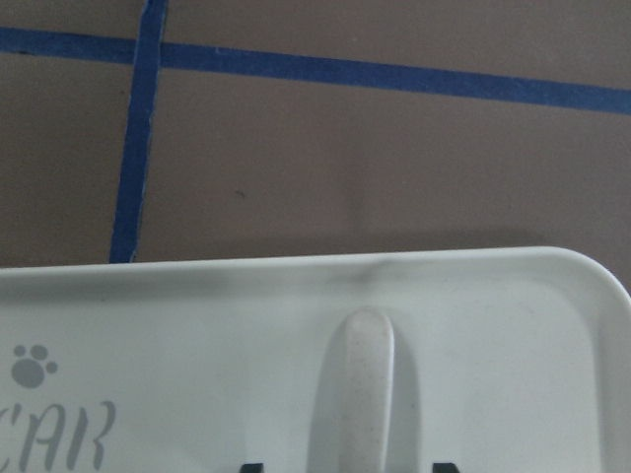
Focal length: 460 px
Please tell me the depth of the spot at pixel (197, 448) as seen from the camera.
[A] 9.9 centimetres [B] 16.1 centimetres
B
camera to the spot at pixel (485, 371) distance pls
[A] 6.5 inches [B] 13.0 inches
A
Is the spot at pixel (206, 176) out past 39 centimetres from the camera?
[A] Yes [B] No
B
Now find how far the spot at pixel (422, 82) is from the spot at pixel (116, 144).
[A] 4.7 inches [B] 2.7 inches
A
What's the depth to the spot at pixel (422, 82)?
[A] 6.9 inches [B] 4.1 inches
A
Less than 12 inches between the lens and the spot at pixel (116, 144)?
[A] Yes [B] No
A
